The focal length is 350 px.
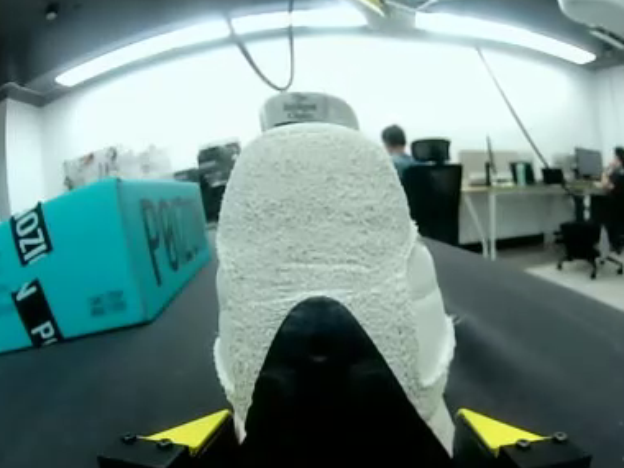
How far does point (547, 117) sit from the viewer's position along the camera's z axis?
11.072 ft

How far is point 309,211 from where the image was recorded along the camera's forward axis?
0.09 metres

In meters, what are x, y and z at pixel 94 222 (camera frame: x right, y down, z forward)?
(-0.224, -0.022, 0.308)

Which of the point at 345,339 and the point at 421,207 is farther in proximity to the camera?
the point at 421,207

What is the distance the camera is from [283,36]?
3018mm

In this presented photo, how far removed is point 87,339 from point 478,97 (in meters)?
3.94

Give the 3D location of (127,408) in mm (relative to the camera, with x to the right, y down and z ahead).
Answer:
(-119, 101, 173)

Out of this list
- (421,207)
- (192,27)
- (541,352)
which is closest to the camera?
(541,352)

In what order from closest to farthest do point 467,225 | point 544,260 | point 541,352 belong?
1. point 541,352
2. point 544,260
3. point 467,225

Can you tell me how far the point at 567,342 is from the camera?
0.17 meters

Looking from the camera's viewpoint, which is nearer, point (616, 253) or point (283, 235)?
point (283, 235)

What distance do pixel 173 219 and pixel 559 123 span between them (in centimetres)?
457.6

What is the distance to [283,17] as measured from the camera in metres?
2.64

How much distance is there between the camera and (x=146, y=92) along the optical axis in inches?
117.04

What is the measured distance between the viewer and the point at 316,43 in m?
3.08

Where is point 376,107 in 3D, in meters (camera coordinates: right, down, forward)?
(0.599, -1.257, 3.208)

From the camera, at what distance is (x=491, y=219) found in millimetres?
2933

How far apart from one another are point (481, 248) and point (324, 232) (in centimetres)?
372.5

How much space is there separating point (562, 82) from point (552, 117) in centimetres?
61.0

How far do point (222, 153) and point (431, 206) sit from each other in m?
1.70

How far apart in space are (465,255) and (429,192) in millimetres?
1772

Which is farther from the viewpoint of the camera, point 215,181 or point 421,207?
point 215,181

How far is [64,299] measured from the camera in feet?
1.03
